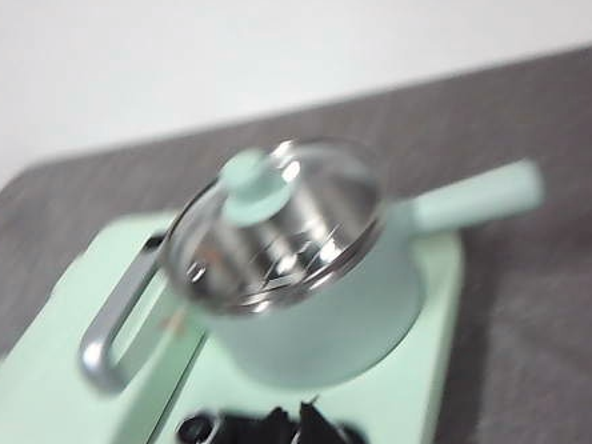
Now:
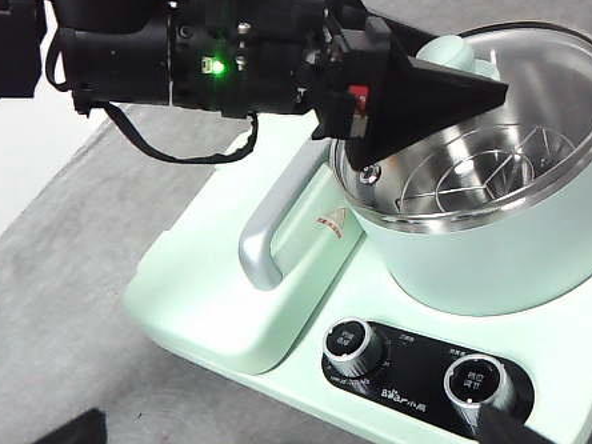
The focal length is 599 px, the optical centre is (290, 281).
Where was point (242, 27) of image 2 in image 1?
moved
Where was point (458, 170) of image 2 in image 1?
[282, 265]
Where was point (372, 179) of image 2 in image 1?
[199, 274]
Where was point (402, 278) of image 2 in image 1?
[243, 365]
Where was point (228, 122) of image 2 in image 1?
[68, 248]
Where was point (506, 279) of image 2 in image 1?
[331, 350]
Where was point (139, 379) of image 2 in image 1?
out of view
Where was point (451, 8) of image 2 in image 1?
[266, 138]
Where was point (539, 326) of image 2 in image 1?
[367, 389]
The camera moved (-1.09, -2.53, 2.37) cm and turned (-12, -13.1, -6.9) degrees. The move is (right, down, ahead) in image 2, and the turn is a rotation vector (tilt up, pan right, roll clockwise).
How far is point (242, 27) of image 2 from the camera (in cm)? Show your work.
In image 1: it moved, so can't triangulate
Depth ≈ 26.8 cm
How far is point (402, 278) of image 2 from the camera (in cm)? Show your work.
In image 1: (243, 365)
Lens distortion: small
With the camera's turn undone = (243, 365) rotated by (12, 13.1, 6.9) degrees = (379, 241)
Parallax in y = 241 − 278 = -37 px
Pixels from centre = 241 − 281 = -40 px
Depth = (focal length × move down − pixels from centre × move ahead) / parallax = (599 × (-2.53) − (-40) × 2.37) / (-37) = (-1515.47 − (-94.8)) / (-37) = -1420.67 / (-37) = 38.4 cm
